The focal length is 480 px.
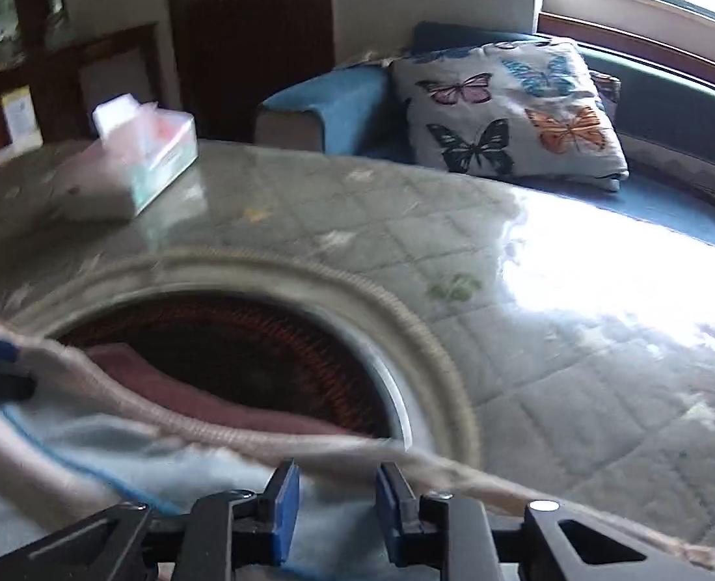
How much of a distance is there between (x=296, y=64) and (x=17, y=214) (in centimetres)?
184.9

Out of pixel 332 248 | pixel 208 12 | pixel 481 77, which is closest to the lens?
pixel 332 248

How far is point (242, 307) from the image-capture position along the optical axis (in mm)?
276

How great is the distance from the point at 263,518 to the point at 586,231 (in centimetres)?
33.9

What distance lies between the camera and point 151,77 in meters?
2.166

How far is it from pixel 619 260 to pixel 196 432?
30.2 centimetres

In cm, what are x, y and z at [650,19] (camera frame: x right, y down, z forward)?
(132.6, -128.5, 164.5)

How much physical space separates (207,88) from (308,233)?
2.288 metres

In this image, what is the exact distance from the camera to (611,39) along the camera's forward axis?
154.3 cm

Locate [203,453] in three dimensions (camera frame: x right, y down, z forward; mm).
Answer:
(-66, 68, 189)

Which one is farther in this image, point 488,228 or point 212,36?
point 212,36

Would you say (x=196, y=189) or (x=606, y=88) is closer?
(x=196, y=189)

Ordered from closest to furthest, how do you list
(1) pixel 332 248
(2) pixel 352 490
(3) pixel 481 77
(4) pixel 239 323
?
(2) pixel 352 490 < (4) pixel 239 323 < (1) pixel 332 248 < (3) pixel 481 77

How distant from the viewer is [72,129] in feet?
8.183

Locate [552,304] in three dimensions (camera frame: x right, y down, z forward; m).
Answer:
(0.116, 0.006, 0.273)

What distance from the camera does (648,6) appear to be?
63.90 inches

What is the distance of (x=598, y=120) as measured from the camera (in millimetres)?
1206

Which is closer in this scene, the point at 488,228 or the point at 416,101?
the point at 488,228

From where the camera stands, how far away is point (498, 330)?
254 mm

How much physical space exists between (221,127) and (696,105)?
6.900ft

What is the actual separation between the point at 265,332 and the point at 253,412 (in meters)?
0.060

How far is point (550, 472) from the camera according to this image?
18.1cm

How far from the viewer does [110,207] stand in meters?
0.362
